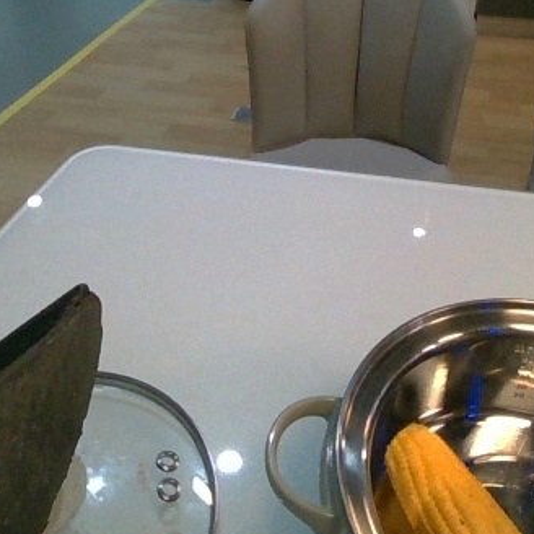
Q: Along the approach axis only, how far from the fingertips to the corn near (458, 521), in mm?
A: 107mm
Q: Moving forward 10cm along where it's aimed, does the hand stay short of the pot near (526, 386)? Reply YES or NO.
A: YES
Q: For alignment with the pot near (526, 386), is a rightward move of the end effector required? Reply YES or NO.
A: YES
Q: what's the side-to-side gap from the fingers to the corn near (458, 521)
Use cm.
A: 6.3cm right
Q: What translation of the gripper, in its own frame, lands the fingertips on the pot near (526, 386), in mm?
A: 130mm right, 249mm down and 210mm forward
